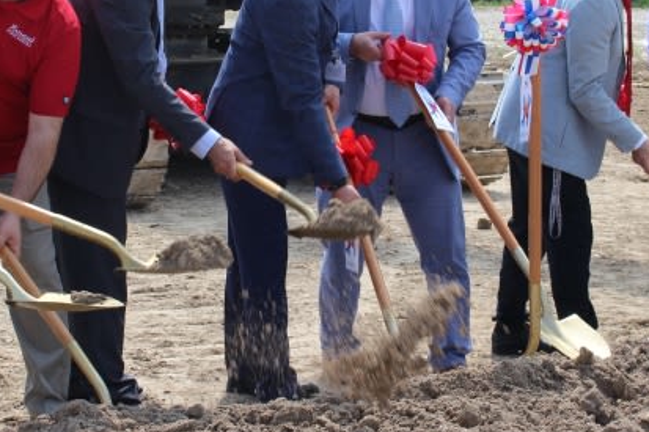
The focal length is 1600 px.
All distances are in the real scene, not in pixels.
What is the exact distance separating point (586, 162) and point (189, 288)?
2.48m

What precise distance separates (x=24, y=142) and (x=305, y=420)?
4.50 ft

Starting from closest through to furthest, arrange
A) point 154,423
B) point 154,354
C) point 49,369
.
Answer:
point 154,423, point 49,369, point 154,354

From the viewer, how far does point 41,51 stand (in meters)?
4.93

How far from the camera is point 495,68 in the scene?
1080 cm

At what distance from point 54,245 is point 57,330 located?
0.70 meters

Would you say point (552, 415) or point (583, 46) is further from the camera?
point (583, 46)

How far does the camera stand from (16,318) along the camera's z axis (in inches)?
209

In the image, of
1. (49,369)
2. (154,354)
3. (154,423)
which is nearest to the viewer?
(154,423)

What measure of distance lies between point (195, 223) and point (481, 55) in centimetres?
367

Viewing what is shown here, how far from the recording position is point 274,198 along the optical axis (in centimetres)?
539

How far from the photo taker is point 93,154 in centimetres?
520

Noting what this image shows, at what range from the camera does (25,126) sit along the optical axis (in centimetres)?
517

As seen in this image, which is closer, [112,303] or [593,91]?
[112,303]

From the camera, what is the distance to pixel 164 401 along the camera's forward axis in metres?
5.85

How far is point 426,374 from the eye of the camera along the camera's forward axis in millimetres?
4930

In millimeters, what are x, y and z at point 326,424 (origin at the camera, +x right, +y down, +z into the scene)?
(4, 573, 4429)

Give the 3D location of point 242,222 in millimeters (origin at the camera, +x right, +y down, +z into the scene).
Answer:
(-278, 21, 5443)

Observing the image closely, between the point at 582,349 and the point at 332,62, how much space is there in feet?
4.33

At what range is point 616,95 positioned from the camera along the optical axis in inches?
239

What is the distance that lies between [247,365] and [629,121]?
5.35 ft

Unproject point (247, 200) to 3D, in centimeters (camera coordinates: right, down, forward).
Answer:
(-26, -5, 544)

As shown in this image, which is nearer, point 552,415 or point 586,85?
point 552,415
